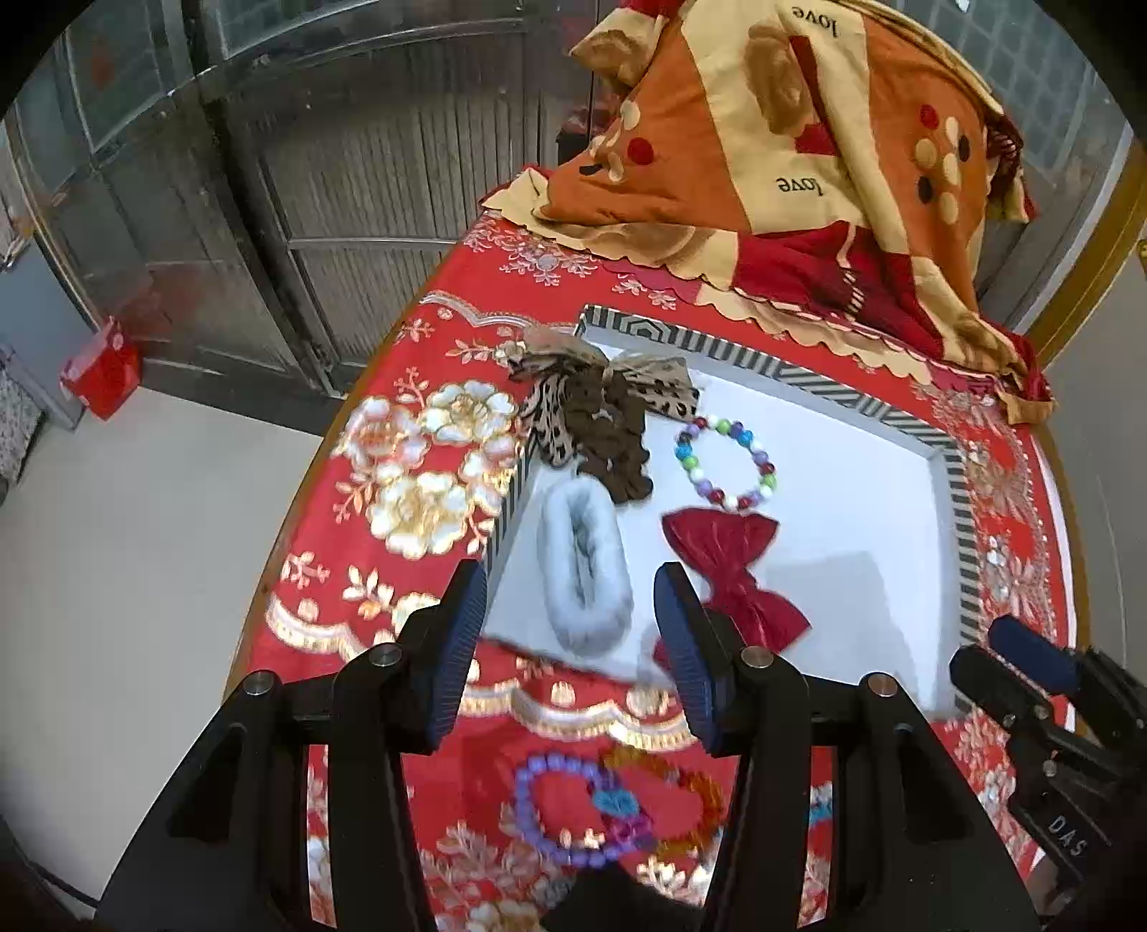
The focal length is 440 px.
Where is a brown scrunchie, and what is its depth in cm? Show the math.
Position in the image: (603, 412)
Opposite edges: (572, 437), (643, 432)
Span in the image = √((643 − 572)² + (437 − 432)²) = 71 px
True span ≈ 4.3 cm
Depth = focal length × true span ÷ span in the image = 440 × 4.3 ÷ 71 = 26.6 cm
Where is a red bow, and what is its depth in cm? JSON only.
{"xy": [718, 545], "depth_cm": 23.6}
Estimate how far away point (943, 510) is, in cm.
26.2
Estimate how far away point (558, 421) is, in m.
0.268
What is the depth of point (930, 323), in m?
0.355
